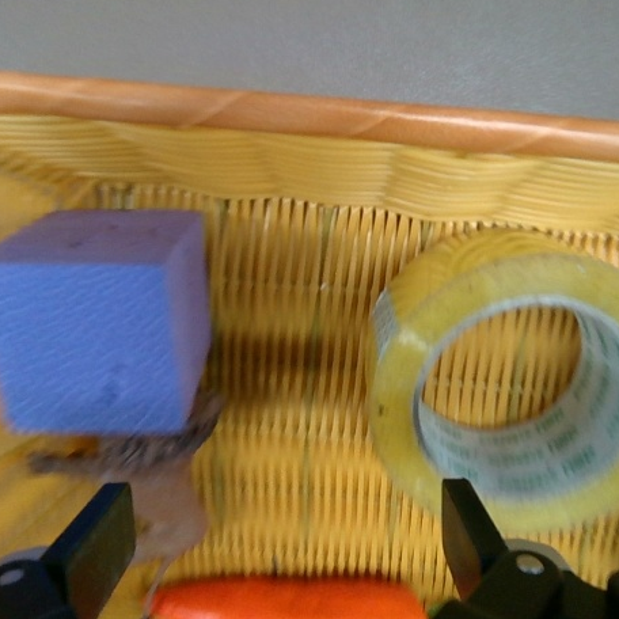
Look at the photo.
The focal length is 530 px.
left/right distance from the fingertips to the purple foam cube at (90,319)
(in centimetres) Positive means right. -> -6.2
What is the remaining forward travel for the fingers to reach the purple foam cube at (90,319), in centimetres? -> 0.6
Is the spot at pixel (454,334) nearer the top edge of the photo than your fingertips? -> yes
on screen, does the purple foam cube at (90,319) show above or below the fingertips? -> above
